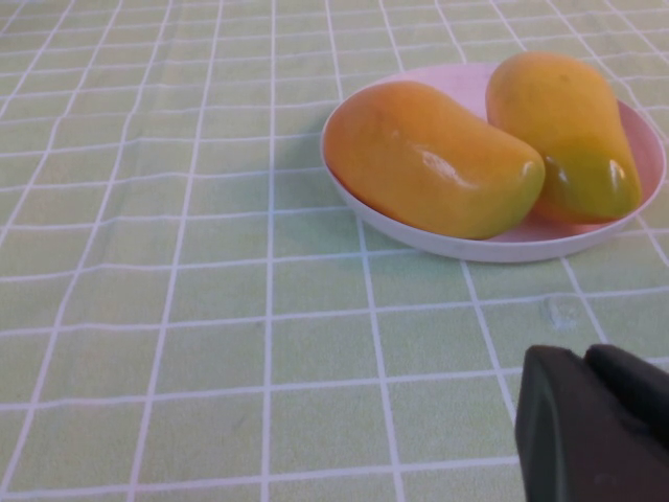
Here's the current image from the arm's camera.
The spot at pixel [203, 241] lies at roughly 337 mm from the camera.
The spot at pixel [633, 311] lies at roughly 283 mm from the camera.
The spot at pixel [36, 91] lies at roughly 480 mm from the camera.
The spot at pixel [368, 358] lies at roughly 271 mm from the camera.
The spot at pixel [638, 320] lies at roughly 278 mm from the camera.
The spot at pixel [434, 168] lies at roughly 287 mm from the camera.
